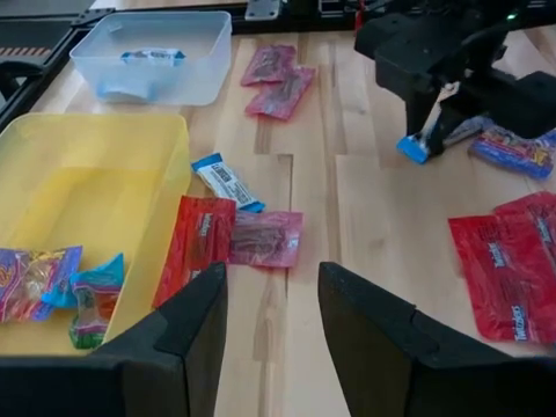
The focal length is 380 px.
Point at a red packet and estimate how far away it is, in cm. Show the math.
Pixel: (522, 308)
Endpoints: (469, 292), (551, 270)
Size in pixels = sqrt((551 - 469)**2 + (292 - 270)**2) = 85 px
Physical size ~ 6.2 cm
Distance from the camera = focal length * physical size / size in pixels = 380 * 6.2 / 85 = 27.7 cm
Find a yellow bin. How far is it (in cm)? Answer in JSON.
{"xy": [78, 181], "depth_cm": 40.3}
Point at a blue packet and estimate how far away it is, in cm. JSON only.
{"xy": [211, 169], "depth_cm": 38.0}
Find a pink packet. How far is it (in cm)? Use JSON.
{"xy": [273, 103], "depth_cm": 45.0}
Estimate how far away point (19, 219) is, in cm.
37.7
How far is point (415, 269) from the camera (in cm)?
29.8
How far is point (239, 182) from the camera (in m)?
0.365
